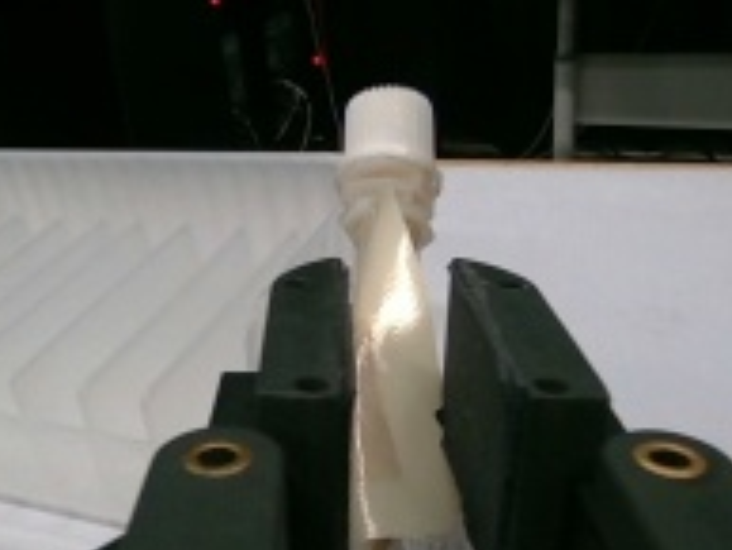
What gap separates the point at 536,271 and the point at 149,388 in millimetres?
231

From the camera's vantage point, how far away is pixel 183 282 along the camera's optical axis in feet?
1.10

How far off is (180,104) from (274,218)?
1567mm

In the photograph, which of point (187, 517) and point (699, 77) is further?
point (699, 77)

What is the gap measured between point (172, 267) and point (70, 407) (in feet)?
0.30

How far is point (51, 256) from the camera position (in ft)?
1.18

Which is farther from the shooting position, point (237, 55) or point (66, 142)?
point (237, 55)

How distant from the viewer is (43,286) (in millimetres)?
337

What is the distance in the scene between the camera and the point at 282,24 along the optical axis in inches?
87.63

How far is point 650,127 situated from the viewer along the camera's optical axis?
1844 mm

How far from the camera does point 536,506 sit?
7.6 centimetres

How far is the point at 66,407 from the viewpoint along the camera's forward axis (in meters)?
0.27

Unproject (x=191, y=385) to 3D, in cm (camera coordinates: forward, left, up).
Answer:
(27.0, 5.8, -3.7)

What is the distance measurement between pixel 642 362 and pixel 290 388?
0.30 m

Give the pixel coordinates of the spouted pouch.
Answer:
[392,396]

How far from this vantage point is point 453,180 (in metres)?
0.54

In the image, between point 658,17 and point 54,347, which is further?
point 658,17

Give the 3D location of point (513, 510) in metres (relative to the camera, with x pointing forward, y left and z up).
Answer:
(0.077, -0.014, -0.022)
